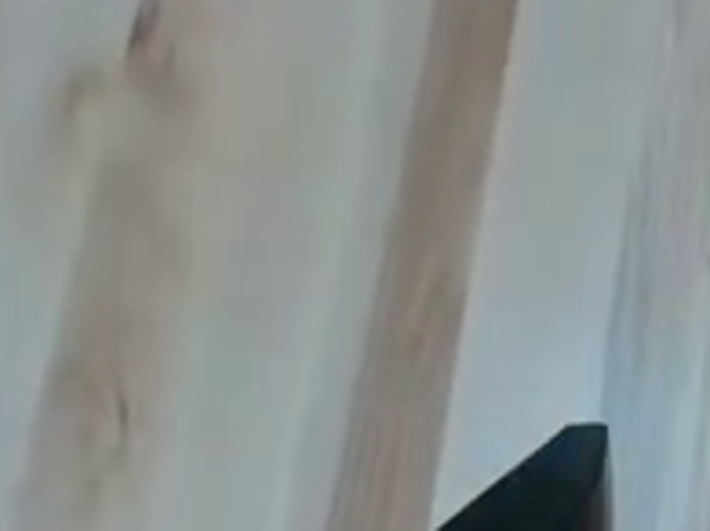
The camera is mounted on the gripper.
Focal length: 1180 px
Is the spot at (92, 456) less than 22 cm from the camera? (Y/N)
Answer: N
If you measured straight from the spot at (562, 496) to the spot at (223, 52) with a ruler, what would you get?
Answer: Estimated: 33.3 cm.
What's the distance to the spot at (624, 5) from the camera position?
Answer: About 35.1 cm from the camera.
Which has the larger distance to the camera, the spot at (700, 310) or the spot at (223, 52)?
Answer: The spot at (223, 52) is farther.
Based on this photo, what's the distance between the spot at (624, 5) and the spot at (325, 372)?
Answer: The distance is about 14.2 cm.
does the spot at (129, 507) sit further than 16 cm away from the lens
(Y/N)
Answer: Y
